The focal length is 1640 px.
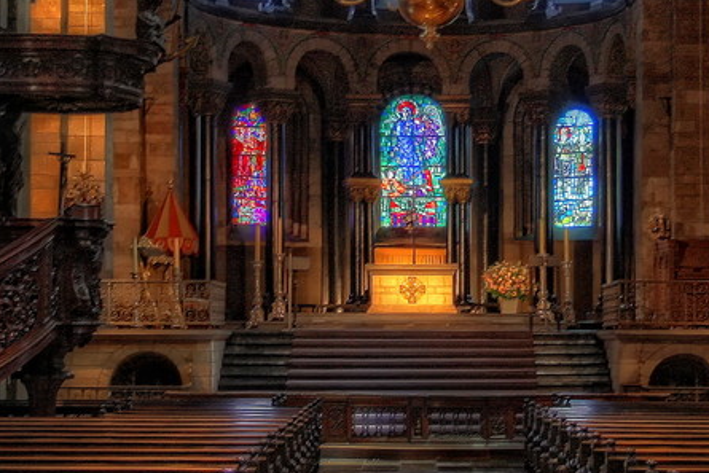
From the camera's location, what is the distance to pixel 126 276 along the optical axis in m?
26.4

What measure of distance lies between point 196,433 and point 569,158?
24.9m

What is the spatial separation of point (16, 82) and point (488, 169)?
22511 millimetres

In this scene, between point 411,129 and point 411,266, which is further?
point 411,129

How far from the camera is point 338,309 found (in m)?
34.3

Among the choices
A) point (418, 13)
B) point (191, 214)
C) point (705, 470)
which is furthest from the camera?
point (191, 214)

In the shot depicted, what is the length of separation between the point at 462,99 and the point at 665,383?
1281 cm

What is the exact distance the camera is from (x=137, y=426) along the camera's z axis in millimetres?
11491

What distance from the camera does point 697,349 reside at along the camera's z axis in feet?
70.8

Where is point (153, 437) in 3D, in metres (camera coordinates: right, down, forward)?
(-1.23, 1.23, 10.22)

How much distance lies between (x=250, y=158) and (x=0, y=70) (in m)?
21.1

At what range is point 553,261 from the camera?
100 ft

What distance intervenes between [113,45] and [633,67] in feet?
60.8

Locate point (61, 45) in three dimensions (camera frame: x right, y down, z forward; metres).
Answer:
(-2.42, -1.58, 13.67)

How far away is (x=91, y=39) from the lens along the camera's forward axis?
1361 cm

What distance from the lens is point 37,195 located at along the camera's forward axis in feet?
74.7

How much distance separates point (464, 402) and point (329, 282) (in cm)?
1647

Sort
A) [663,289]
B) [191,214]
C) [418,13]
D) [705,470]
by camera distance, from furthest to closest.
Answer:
[191,214] → [663,289] → [418,13] → [705,470]

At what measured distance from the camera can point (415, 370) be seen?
902 inches

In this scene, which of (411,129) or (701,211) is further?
(411,129)

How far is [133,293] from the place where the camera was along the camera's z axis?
24273 mm

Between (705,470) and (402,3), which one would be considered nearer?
(705,470)

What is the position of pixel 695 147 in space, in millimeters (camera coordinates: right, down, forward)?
(5498, -1435, 26280)
